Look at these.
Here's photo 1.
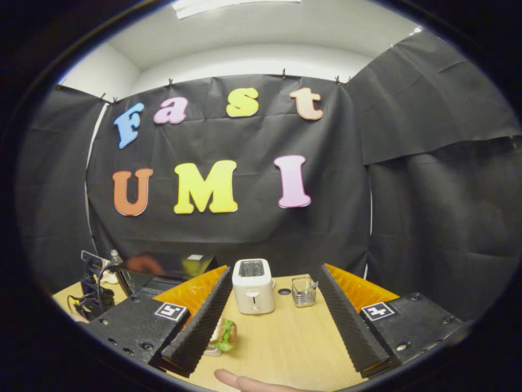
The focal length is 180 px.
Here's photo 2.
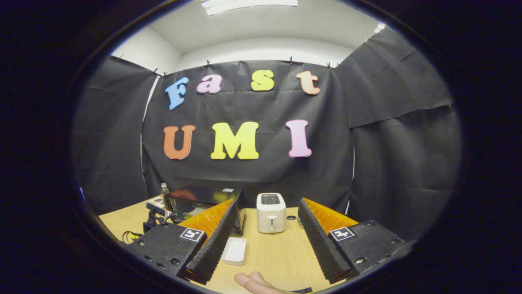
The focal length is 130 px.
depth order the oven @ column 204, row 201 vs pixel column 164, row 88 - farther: pixel column 164, row 88
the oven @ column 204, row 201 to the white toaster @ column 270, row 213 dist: 27.6 cm
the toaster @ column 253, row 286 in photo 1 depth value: 46.3 cm
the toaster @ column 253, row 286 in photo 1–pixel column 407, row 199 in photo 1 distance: 76.9 cm
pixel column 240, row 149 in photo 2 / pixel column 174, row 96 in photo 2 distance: 82.3 cm
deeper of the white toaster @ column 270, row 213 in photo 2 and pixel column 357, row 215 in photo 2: pixel column 357, row 215 in photo 2
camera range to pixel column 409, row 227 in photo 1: 57.1 cm
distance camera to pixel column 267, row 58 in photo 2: 101.5 cm
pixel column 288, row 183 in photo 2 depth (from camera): 89.4 cm
